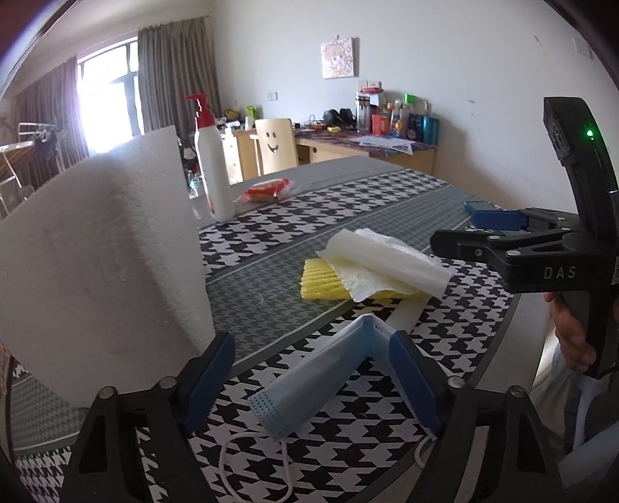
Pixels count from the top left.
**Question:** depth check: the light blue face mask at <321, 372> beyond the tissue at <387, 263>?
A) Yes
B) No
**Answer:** B

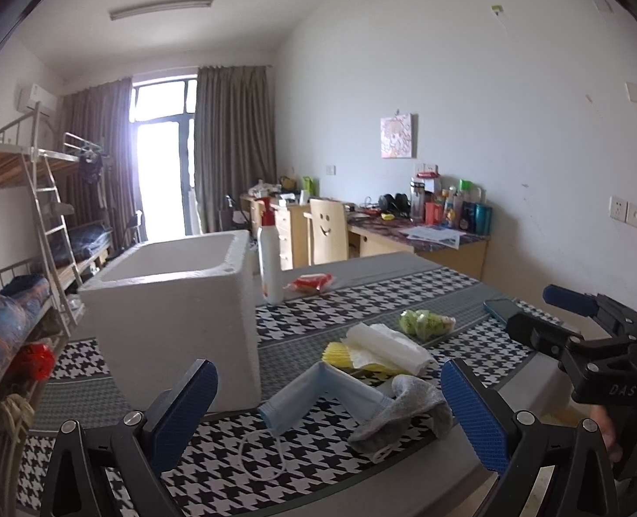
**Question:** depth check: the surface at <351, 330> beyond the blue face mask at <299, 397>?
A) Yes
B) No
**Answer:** A

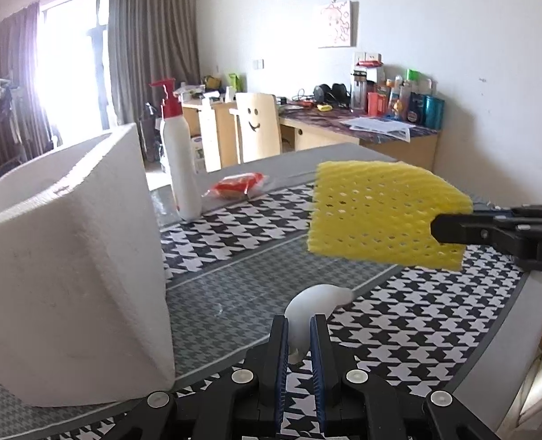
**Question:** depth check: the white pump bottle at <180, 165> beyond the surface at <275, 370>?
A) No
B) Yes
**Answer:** B

